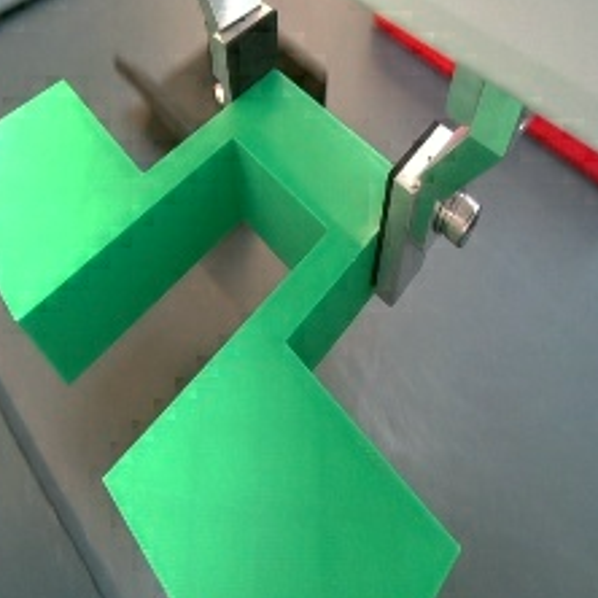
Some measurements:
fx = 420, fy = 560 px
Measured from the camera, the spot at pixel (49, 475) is 21 cm away.
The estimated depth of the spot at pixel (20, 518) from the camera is 19 cm.
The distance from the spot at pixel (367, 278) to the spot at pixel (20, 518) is 17 cm.
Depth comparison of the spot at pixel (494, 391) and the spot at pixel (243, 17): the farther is the spot at pixel (494, 391).
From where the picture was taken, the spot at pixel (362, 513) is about 10 cm away.
